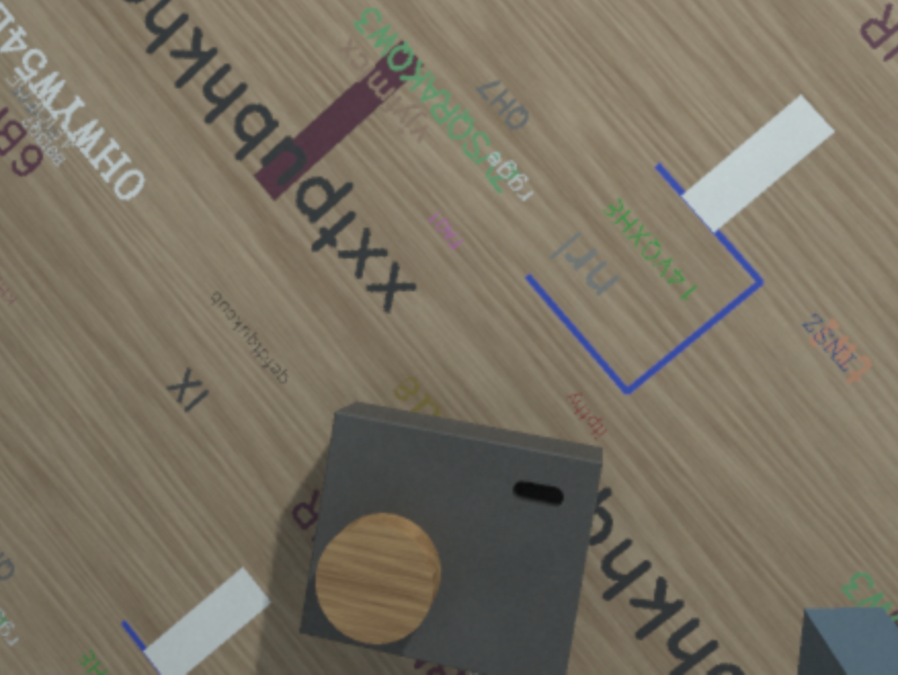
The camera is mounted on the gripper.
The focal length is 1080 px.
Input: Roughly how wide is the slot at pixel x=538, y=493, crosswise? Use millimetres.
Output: 6 mm
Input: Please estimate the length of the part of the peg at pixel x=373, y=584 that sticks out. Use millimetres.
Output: 15 mm
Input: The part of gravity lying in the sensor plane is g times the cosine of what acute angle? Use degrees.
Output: 82 degrees
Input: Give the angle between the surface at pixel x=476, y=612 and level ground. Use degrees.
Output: 0 degrees
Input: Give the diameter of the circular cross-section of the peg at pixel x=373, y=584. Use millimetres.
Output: 32 mm
